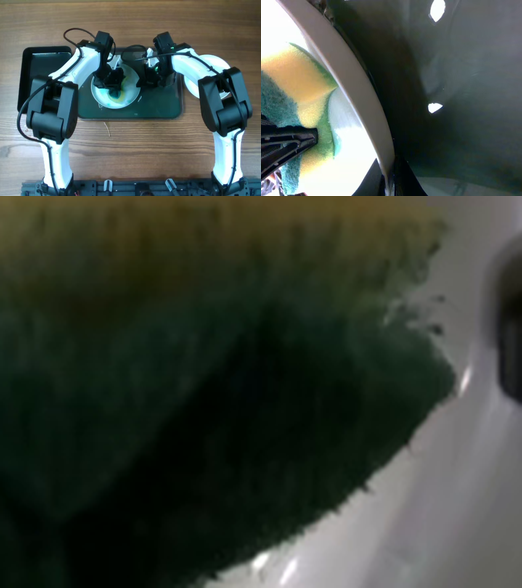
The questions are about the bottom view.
From where the picture was taken, pixel (221, 234) is about nine centimetres away.
From where the picture was taken, pixel (136, 252) is about eight centimetres away.
From where the picture was taken, pixel (470, 210) is about twelve centimetres away.
From where the picture was taken, pixel (107, 361) is about eight centimetres away.
From where the picture was taken, pixel (115, 393) is about eight centimetres away.
